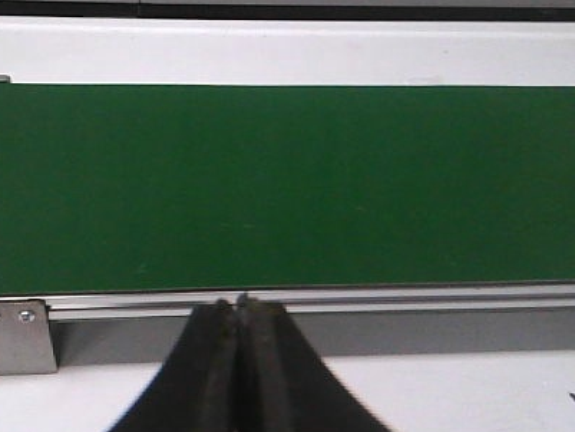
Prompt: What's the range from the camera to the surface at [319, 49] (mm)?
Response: 573

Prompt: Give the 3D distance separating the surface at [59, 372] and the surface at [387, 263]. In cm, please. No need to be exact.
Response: 18

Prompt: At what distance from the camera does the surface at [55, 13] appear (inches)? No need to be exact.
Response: 22

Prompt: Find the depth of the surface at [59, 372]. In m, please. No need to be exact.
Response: 0.37

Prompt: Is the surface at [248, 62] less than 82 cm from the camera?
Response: yes

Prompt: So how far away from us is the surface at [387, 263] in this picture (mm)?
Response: 359

